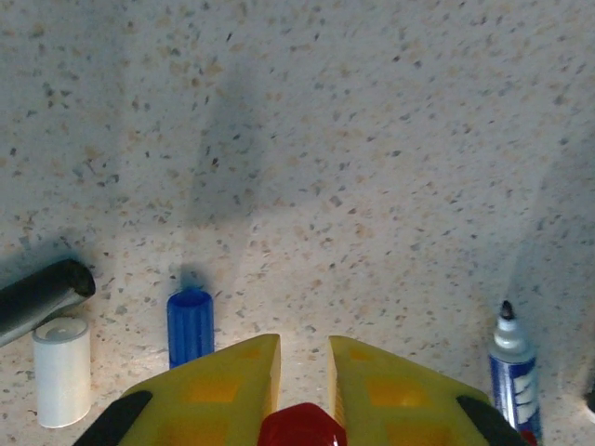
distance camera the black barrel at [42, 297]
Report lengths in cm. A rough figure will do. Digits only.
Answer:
10
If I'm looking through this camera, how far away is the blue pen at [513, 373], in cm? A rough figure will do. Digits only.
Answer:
16
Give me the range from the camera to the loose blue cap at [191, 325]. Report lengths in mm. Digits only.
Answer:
117
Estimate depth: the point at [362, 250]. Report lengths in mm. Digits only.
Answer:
140
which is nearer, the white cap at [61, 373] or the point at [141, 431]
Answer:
point at [141, 431]
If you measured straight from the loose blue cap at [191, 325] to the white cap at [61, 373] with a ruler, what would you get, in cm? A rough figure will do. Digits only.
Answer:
4
